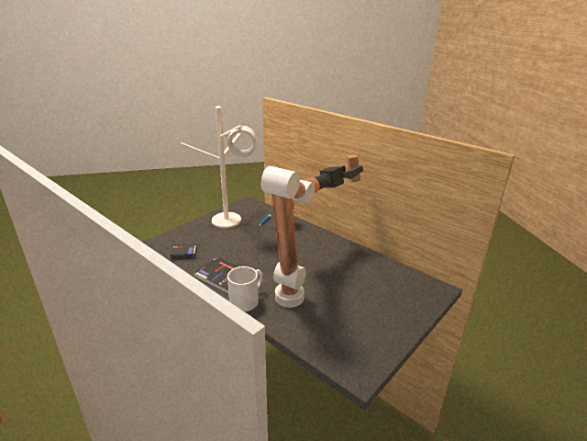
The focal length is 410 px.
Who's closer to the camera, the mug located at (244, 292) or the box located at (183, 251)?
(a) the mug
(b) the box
a
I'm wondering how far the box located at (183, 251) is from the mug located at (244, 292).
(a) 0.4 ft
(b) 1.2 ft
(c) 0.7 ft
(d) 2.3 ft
b
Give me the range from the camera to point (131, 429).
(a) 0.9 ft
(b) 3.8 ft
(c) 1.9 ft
b
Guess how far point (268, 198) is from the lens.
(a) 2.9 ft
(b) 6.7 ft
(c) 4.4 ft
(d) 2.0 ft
b
